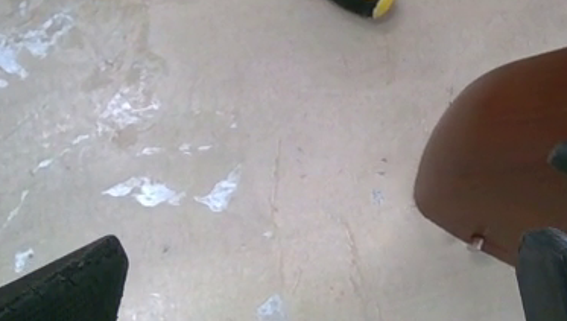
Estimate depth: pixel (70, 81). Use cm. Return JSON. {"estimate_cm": 38.1}
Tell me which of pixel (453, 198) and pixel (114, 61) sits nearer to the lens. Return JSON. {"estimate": "pixel (453, 198)"}
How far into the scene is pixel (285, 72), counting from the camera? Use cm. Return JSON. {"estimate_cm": 38.5}
